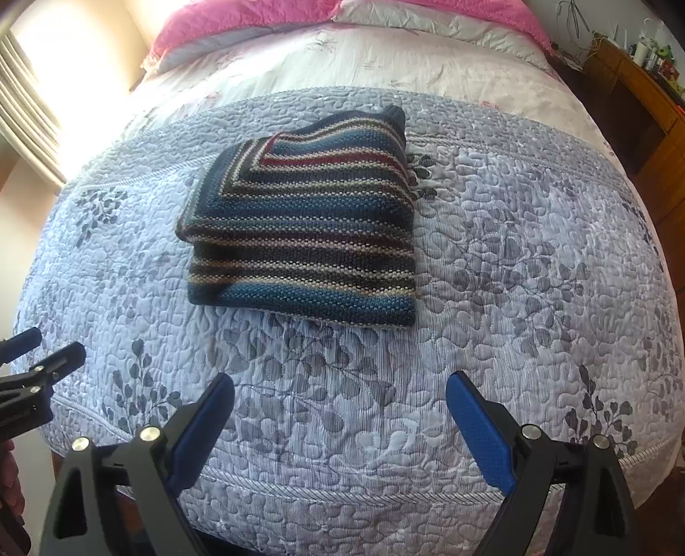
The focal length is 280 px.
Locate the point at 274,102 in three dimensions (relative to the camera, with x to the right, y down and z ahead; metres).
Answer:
(-0.132, -0.351, 0.469)

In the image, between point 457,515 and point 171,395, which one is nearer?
point 457,515

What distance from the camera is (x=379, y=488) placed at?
0.232 metres

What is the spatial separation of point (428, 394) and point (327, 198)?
0.227 meters

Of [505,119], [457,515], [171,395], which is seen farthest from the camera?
[505,119]

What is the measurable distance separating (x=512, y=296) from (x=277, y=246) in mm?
278

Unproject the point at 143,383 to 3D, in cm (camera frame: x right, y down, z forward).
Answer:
(-27.4, 14.0, 29.6)

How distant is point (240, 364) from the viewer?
29.6cm

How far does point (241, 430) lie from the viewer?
0.266 m

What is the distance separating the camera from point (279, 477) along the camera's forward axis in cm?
24.5

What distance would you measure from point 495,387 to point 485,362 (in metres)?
0.031

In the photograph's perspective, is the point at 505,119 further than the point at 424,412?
Yes

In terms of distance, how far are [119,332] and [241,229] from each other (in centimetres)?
27.4

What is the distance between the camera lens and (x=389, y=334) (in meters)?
0.288

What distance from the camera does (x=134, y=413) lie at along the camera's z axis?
0.916 ft

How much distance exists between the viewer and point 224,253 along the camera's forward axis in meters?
0.297

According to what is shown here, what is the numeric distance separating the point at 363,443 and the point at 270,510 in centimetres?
14.0

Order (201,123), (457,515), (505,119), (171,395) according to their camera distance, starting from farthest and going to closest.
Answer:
(201,123) > (505,119) > (171,395) > (457,515)

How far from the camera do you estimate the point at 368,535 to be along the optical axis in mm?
214

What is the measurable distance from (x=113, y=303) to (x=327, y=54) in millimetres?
703

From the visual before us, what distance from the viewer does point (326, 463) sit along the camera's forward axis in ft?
0.812

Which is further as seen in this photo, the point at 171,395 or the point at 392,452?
the point at 171,395

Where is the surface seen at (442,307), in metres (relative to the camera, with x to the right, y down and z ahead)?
(0.111, 0.031, 0.296)
